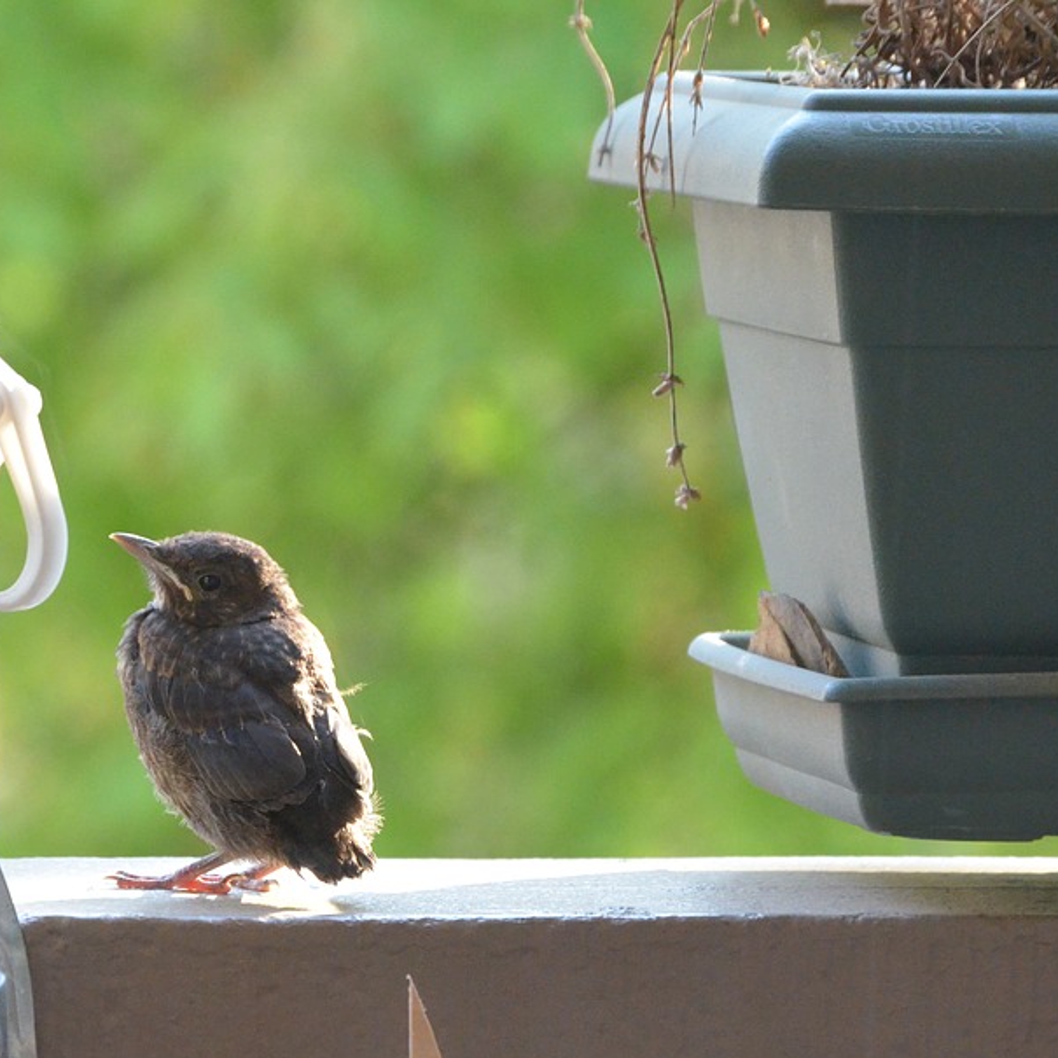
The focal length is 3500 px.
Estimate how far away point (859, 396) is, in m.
0.98
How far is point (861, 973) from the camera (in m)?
1.02
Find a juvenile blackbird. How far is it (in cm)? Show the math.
Location: (243, 721)
Edges: (180, 537), (320, 878)
Apparent span = sqrt((320 - 180)^2 + (878 - 537)^2) = 369 px
Real span: about 11.1 cm
Depth = focal length * real span / apparent span = 3500 * 11.1 / 369 = 105.3 cm
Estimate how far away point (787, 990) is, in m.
1.02
